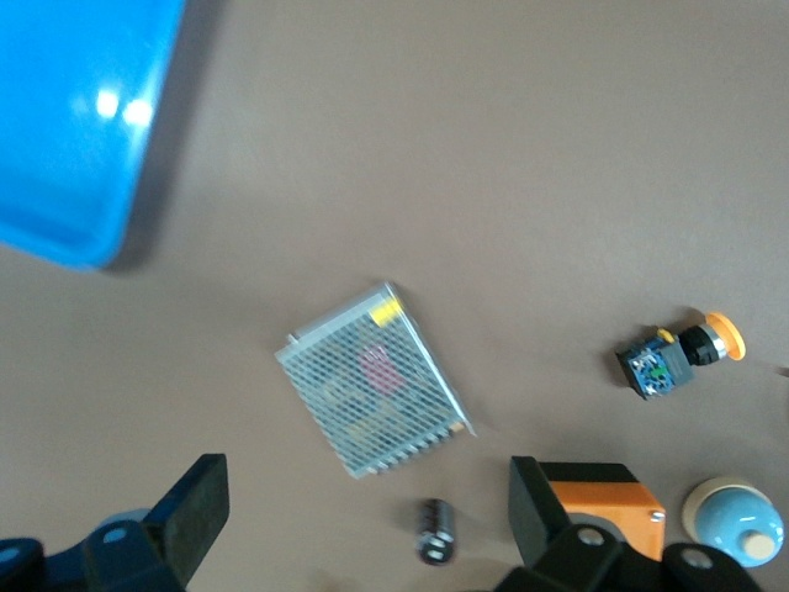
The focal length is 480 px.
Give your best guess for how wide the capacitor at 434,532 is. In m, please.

~0.028 m.

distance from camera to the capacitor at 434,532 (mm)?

~354 mm.

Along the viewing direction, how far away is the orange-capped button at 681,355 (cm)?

~34.6 cm.

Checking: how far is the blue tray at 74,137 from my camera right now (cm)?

~37.2 cm.

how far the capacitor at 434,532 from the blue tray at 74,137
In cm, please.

~41.2 cm.

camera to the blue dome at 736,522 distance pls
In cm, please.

~34.9 cm.

